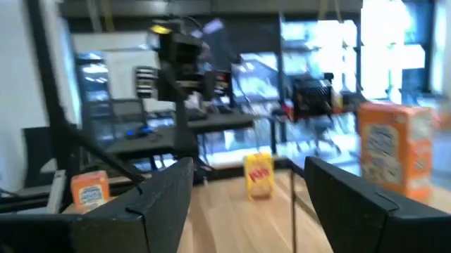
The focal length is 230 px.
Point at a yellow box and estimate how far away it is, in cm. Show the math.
Position in the image: (258, 176)
Endpoints: (245, 177), (274, 174)
Apparent size = √((274 − 245)² + (177 − 174)²) = 29 px
Real size ≈ 8.0 cm
Distance = focal length × real size ÷ apparent size = 230 × 8.0 ÷ 29 = 63.4 cm
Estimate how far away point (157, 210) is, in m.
0.068
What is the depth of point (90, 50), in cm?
316.2
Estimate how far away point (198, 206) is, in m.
0.619
